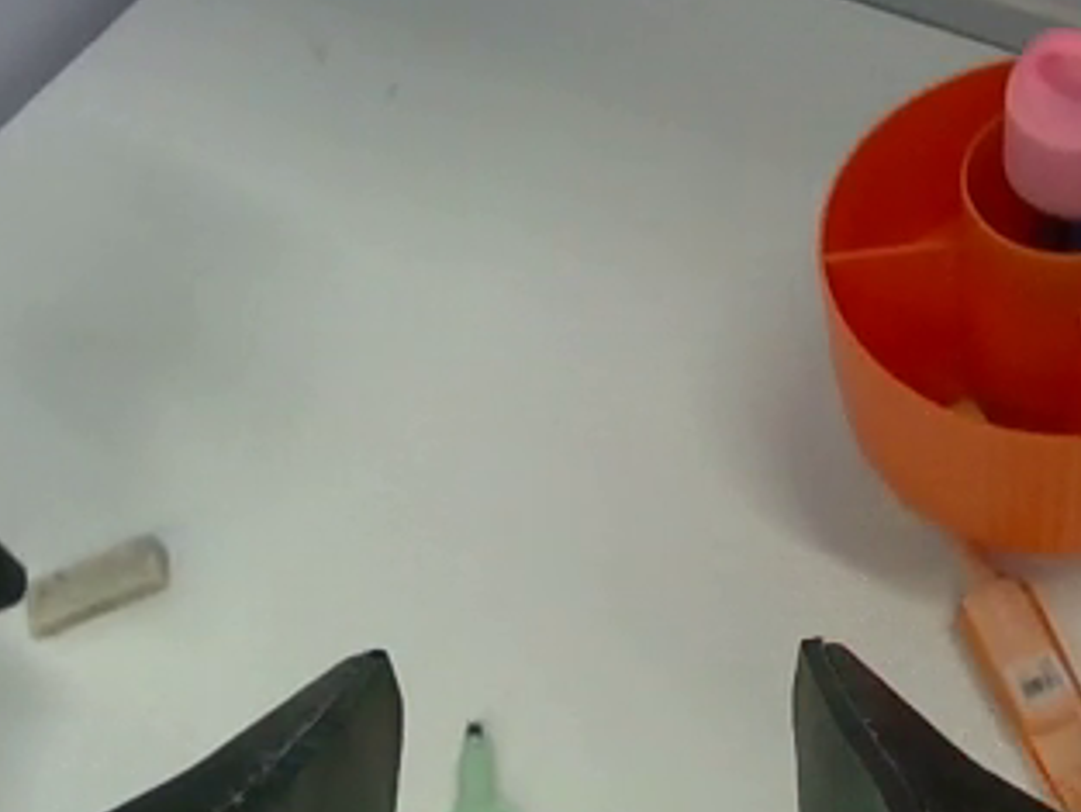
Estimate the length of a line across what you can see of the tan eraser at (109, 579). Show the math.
Real size ≈ 5.6 cm
Opposite edges: (30, 612), (168, 556)
Size in pixels = √((168 - 30)² + (612 - 556)²) = 149 px
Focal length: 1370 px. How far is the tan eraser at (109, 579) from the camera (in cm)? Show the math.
Depth = focal length × real size / size in pixels = 1370 × 5.6 / 149 = 51.5 cm
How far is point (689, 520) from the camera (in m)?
0.485
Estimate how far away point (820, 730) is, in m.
0.124
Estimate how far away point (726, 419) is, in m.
0.503
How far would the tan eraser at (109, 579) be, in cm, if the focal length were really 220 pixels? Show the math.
Depth = focal length × real size / size in pixels = 220 × 5.6 / 149 = 8.3 cm
